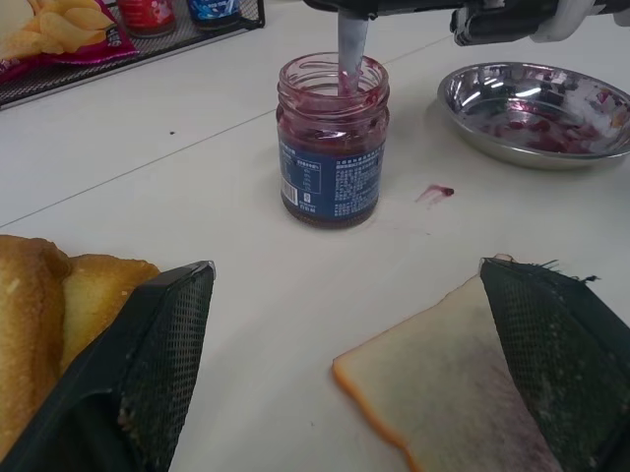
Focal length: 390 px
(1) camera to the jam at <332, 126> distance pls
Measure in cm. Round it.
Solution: 18 cm
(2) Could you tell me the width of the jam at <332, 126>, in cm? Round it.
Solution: 5 cm
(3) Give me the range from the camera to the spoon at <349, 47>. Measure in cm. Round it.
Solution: 18 cm
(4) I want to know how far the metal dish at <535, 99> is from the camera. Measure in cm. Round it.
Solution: 31 cm
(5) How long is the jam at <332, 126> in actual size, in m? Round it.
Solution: 0.09 m
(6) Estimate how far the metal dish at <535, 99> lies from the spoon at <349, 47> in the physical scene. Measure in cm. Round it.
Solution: 20 cm
